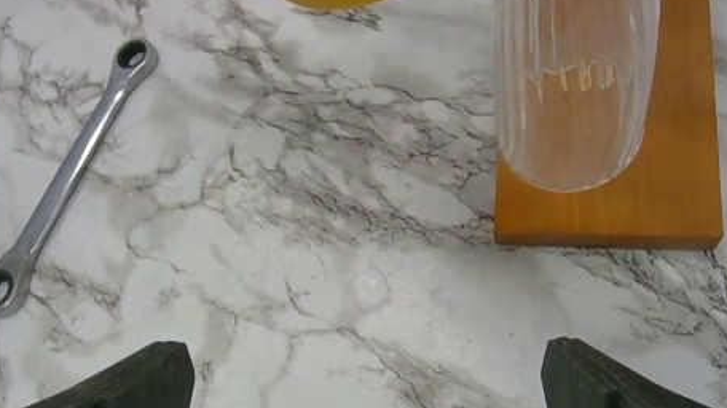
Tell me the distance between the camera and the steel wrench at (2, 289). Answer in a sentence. The camera is separated from the steel wrench at (2, 289) by 440mm.
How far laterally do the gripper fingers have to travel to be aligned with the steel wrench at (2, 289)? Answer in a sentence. In the left-right direction, the steel wrench at (2, 289) is displaced from the claw by 268mm left.
